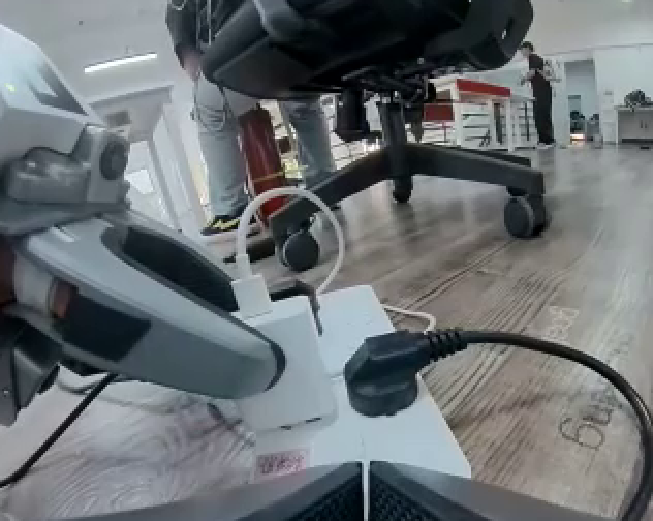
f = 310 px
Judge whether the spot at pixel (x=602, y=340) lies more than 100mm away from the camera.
Yes.

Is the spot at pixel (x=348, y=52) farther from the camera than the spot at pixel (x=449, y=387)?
Yes.

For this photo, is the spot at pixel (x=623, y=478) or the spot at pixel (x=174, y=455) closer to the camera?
The spot at pixel (x=623, y=478).

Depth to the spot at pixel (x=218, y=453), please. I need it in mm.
166mm.

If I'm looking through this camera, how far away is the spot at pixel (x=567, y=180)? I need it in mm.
841mm.

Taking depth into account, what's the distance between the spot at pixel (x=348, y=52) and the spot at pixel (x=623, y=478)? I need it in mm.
641mm.

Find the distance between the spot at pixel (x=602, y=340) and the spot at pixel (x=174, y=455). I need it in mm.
309mm.

